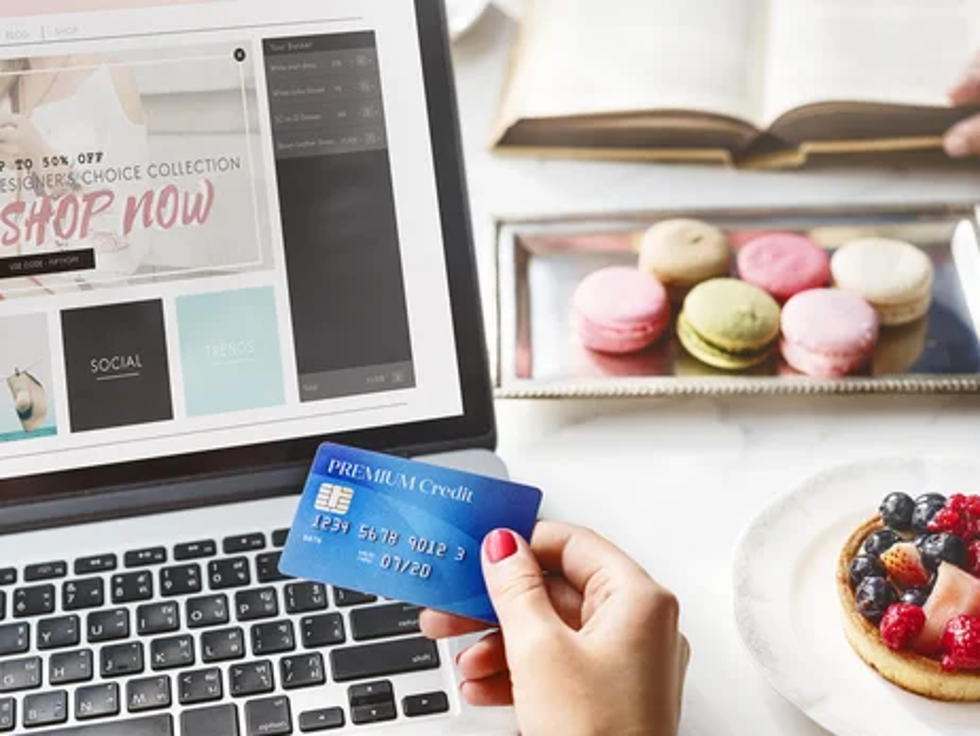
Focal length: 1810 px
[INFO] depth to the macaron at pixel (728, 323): 78 centimetres
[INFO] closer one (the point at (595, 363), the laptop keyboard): the laptop keyboard
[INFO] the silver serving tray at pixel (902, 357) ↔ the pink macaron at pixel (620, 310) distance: 12 centimetres
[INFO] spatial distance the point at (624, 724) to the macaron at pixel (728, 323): 22 centimetres
